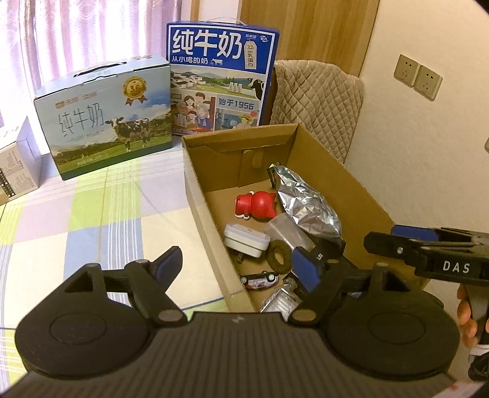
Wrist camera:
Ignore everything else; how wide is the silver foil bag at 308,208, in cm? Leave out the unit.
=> 6.1
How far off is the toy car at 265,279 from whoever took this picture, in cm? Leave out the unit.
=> 29.0
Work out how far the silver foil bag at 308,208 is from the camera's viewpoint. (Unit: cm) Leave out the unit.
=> 34.7
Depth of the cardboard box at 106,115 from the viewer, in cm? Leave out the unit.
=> 36.4
